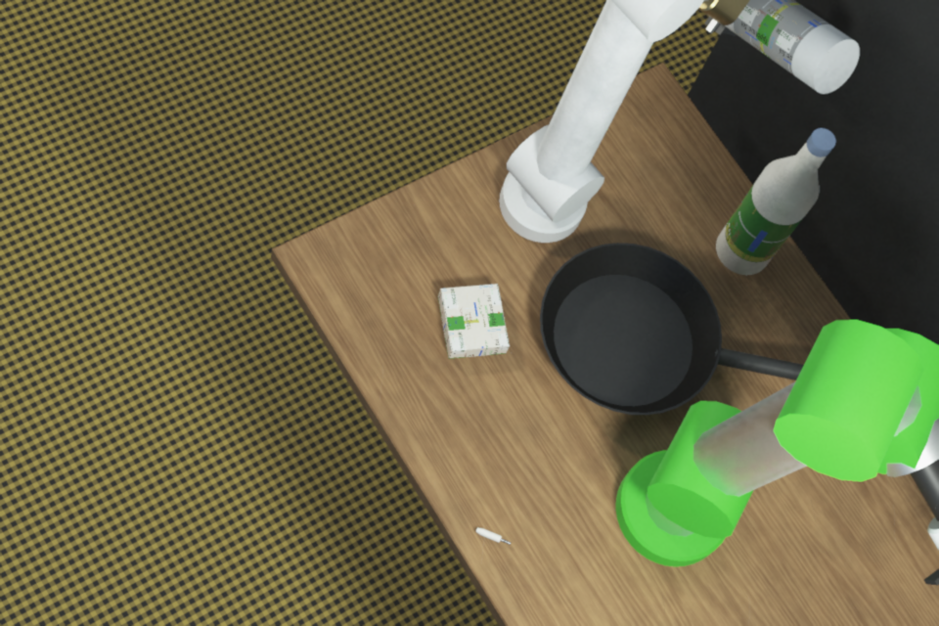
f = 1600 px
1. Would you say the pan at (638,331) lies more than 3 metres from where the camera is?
No.
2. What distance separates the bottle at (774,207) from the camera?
About 2.00 metres.
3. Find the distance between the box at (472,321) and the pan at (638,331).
About 0.22 metres.
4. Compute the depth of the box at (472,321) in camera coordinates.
About 2.04 metres.
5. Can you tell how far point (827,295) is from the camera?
About 2.17 metres.
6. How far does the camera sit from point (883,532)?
About 2.05 metres.
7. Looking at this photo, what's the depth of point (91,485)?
About 2.76 metres.
